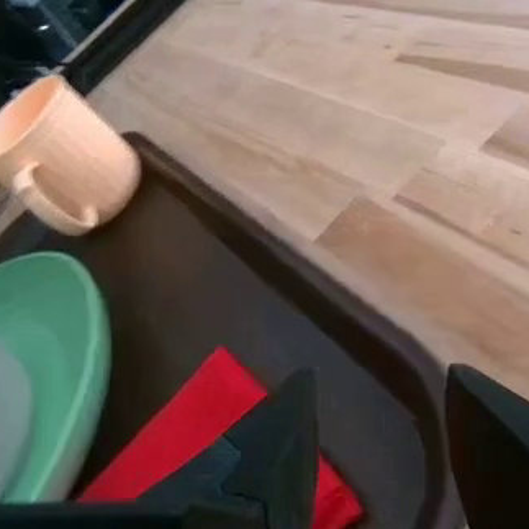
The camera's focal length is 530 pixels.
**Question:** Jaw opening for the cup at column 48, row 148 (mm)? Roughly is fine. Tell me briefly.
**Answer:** Somewhere near 117 mm.

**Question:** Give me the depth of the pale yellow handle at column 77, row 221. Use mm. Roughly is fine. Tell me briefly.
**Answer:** The pale yellow handle at column 77, row 221 sits about 380 mm away.

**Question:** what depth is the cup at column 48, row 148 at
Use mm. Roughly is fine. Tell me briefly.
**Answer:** I'd estimate 356 mm.

